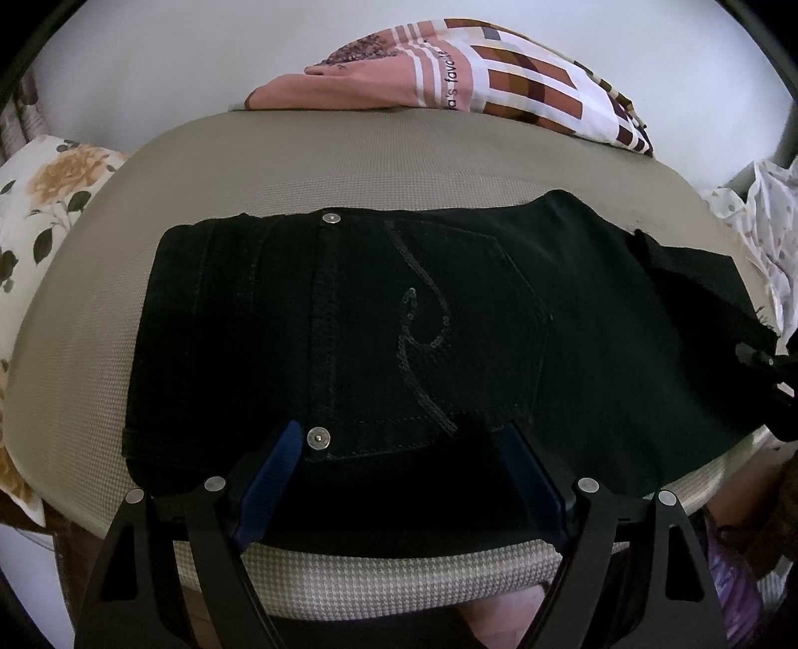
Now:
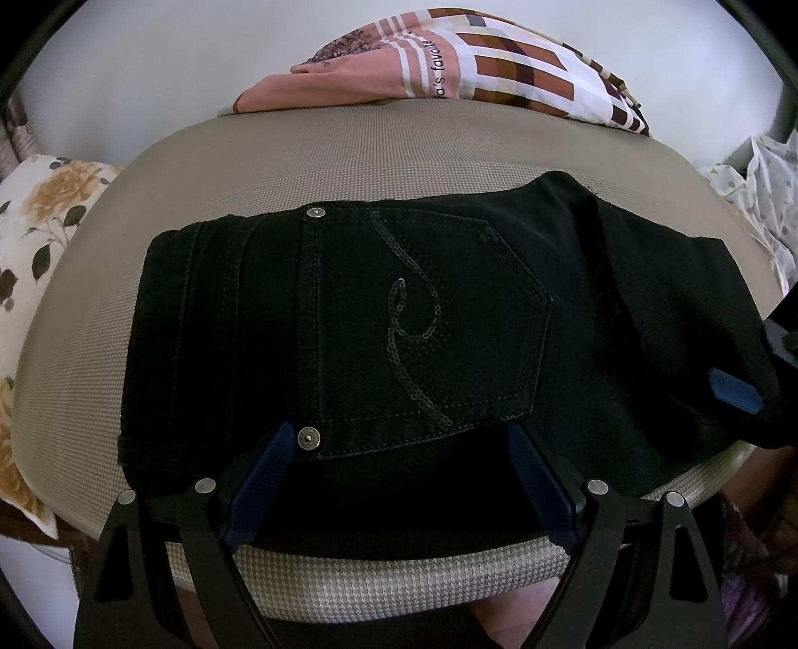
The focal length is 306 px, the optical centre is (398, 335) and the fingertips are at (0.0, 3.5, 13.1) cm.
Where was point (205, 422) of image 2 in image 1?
[216, 419]
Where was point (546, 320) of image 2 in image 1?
[546, 337]
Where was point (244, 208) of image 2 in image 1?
[255, 207]
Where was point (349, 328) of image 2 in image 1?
[362, 334]
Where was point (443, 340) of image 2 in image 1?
[450, 350]
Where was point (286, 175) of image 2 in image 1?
[297, 178]
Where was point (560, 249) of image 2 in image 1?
[562, 268]
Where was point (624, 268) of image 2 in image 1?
[621, 288]
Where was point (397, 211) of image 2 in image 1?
[411, 223]
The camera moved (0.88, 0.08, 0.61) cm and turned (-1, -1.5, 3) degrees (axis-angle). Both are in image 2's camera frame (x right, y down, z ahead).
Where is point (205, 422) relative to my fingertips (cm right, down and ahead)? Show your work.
Same point in image 1: (216, 419)
Lens distortion: too large to triangulate
Estimated depth ≈ 11.0 cm
Right of the camera ≈ -8.4 cm
Down from the camera ≈ 3.8 cm
Offset = (right, down, depth) - fingertips = (-8.4, 3.8, 11.0) - (0.0, 3.5, 13.1) = (-8.4, 0.3, -2.1) cm
Would closing now pinch that exact spot? no
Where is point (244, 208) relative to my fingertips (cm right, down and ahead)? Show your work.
Same point in image 1: (255, 207)
Lens distortion: too large to triangulate
Estimated depth ≈ 22.7 cm
Right of the camera ≈ -13.5 cm
Down from the camera ≈ -11.1 cm
Offset = (right, down, depth) - fingertips = (-13.5, -11.1, 22.7) - (0.0, 3.5, 13.1) = (-13.5, -14.6, 9.6) cm
Would closing now pinch that exact spot? no
